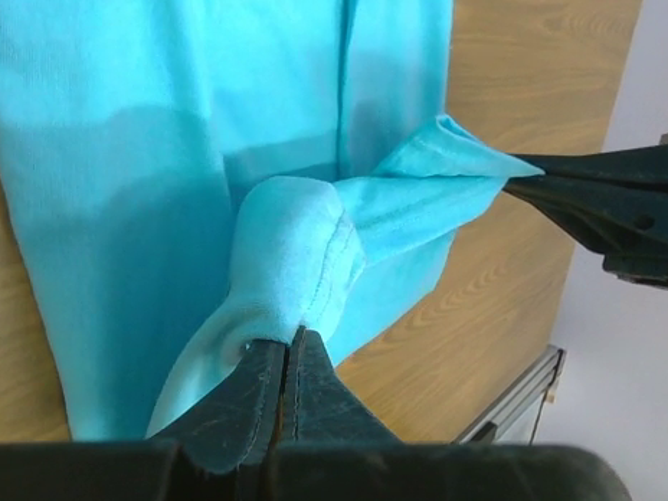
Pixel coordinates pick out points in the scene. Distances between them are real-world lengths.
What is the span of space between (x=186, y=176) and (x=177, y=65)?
0.121ft

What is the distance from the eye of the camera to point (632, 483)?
80.8 centimetres

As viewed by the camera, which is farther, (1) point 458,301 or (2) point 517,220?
(2) point 517,220

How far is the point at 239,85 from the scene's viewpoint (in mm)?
218

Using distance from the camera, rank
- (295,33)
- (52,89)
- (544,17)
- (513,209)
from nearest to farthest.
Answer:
(52,89) → (295,33) → (544,17) → (513,209)

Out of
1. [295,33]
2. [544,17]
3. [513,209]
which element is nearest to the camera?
[295,33]

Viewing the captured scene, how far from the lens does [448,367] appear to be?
504mm

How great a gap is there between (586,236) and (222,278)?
19.9cm

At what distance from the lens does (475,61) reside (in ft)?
1.223

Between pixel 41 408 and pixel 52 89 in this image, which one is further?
pixel 41 408

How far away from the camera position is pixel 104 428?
19.8 cm

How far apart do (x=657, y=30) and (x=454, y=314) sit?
0.437 metres

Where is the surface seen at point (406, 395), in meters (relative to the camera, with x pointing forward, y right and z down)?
(0.449, 0.058, 0.116)

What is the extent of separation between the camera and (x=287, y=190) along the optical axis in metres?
0.197

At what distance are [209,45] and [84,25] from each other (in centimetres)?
5.1

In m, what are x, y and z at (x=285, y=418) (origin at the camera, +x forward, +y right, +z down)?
(0.086, -0.007, 0.026)

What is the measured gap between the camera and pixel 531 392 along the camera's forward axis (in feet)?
2.594

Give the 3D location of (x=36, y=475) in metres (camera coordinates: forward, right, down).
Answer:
(0.032, -0.018, 0.013)

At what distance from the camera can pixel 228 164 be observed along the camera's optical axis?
0.220 m

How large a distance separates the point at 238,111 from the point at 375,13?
0.294ft

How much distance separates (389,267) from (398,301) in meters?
0.033

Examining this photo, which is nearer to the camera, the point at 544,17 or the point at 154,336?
the point at 154,336

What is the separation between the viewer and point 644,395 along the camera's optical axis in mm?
768
